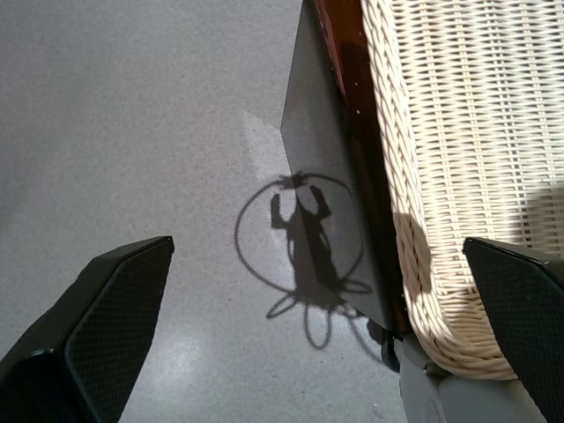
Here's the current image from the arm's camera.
Seen from the camera, the spot at pixel (x=160, y=379) lies further off than the spot at pixel (x=450, y=260) by about forty centimetres.
Along the camera's viewing axis, the spot at pixel (x=278, y=103) is sixty centimetres out.
When the spot at pixel (x=314, y=204) and the spot at pixel (x=527, y=342) are compared by distance to the camera, the closer is the spot at pixel (x=527, y=342).
Measured from the camera, the spot at pixel (x=256, y=399) is sixty-one centimetres away.
The distance from the camera to the spot at pixel (x=61, y=279) comes out to sixty-five centimetres.
